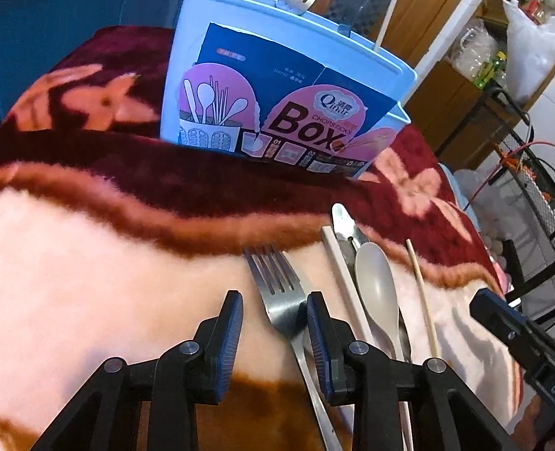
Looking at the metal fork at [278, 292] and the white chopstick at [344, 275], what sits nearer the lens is the metal fork.
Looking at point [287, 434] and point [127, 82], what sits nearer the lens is point [287, 434].
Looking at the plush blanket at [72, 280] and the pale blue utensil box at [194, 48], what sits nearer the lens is the plush blanket.
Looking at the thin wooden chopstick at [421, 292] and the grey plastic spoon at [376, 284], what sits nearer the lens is the grey plastic spoon.
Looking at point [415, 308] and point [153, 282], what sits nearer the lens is point [153, 282].
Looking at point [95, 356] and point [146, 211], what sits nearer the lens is point [95, 356].
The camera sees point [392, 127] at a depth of 7.0 inches.
